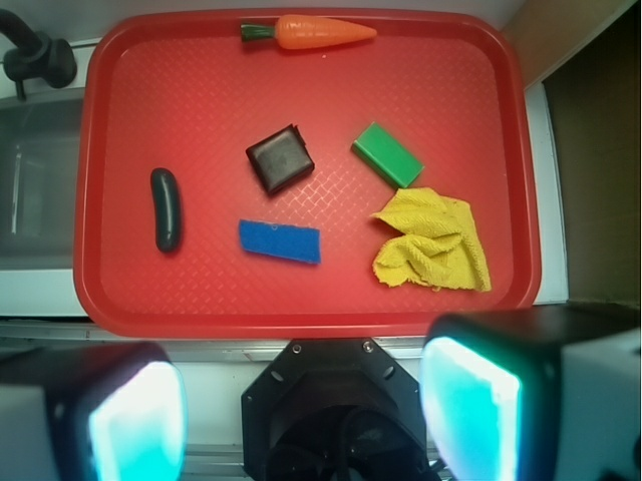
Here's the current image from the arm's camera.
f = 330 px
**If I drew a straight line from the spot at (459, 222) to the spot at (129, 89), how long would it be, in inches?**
Close to 12.9 in.

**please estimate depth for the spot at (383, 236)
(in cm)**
I'd estimate 29.6 cm.

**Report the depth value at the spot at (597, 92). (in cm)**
26.8 cm from the camera.

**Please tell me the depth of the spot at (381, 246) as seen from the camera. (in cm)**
Roughly 29.5 cm.

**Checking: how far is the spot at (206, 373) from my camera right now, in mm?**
Around 287 mm.

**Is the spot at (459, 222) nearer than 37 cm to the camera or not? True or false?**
true

